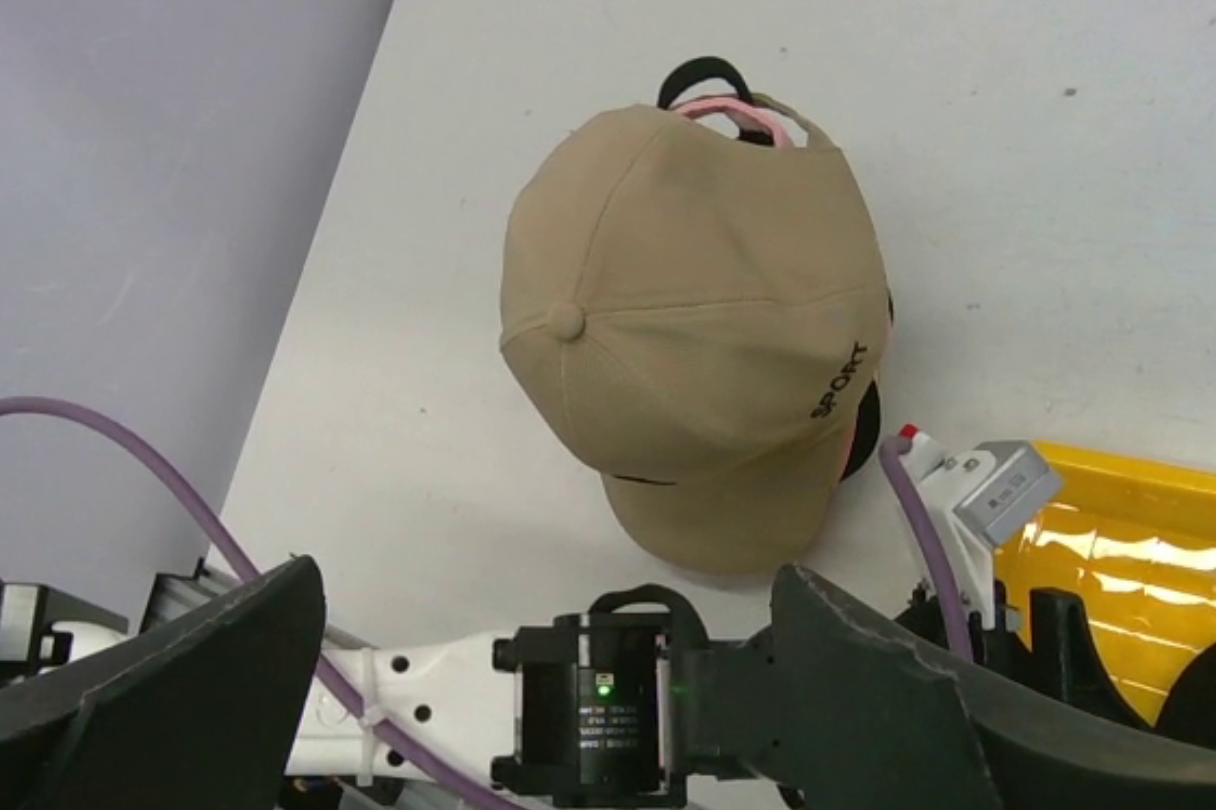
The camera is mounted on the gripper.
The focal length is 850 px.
Which direction, right or left, gets the yellow tray near (1167, 549) over to the tan cap near (694, 295)?
(A) right
(B) left
(B)
Quick check: is the tan cap near (694, 295) less than 40 cm wide?
(A) Yes
(B) No
(A)
To reach the tan cap near (694, 295) in this image, which way should the yellow tray near (1167, 549) go vertically?
(A) up
(B) down
(A)
